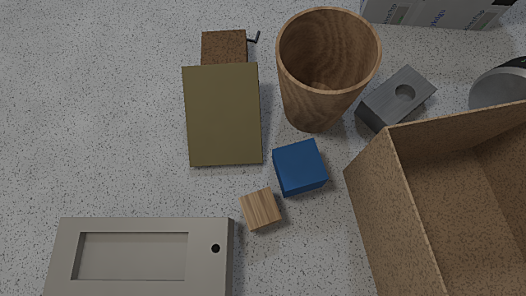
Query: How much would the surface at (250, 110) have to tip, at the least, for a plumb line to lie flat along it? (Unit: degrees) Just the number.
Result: 65
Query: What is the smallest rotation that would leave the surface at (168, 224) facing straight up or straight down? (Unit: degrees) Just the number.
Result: 0
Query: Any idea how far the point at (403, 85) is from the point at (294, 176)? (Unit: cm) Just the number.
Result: 15.7
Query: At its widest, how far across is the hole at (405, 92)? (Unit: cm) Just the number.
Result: 2.1
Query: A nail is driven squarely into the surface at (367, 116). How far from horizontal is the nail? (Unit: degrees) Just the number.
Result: 0
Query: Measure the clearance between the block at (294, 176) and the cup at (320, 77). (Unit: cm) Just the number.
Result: 1.6
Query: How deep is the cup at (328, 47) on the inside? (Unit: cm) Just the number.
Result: 9.7
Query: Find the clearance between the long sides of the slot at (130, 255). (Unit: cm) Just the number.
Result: 3.9
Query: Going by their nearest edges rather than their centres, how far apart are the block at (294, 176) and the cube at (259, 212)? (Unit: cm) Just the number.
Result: 1.1
